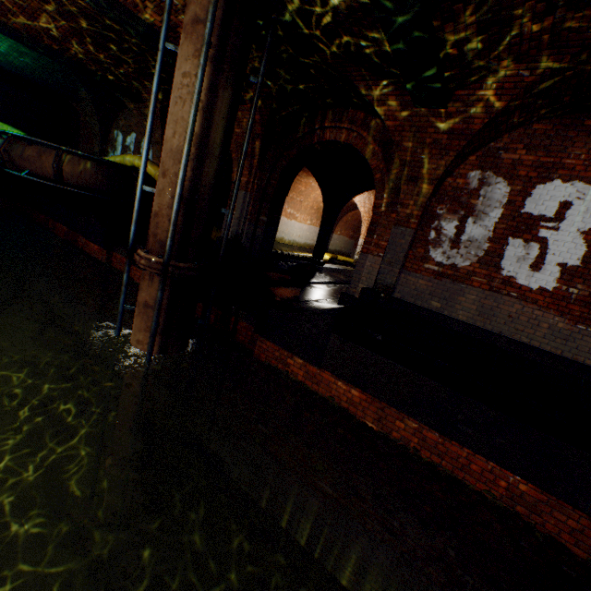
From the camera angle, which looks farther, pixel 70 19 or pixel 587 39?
pixel 70 19

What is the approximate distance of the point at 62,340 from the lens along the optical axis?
35.8 feet

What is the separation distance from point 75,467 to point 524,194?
1124 centimetres

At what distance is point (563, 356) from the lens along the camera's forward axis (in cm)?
530

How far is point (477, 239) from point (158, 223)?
6026 millimetres

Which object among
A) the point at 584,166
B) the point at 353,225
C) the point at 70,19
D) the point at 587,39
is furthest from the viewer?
the point at 353,225

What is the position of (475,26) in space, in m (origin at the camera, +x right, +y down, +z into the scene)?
(2.24, -3.35, 3.68)

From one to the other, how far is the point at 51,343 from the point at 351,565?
38.5ft

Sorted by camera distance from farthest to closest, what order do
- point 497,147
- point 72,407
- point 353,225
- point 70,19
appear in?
point 353,225 → point 72,407 → point 70,19 → point 497,147

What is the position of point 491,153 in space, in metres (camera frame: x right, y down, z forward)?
(3.85, -2.78, 5.80)

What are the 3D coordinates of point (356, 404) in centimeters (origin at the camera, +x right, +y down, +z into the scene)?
(106, 188, 511)

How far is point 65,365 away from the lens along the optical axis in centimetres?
988

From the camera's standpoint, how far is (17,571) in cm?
514

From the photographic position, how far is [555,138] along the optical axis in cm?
529

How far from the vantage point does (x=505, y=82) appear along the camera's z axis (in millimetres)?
4512

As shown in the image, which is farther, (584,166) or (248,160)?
(248,160)

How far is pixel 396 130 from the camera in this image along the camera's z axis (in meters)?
6.02

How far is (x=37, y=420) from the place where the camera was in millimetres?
7883

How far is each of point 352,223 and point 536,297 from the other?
2154 cm

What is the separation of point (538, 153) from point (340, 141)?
4.19 metres

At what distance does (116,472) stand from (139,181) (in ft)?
17.8

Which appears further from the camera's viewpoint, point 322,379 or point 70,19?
point 70,19

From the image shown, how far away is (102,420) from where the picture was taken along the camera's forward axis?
588cm
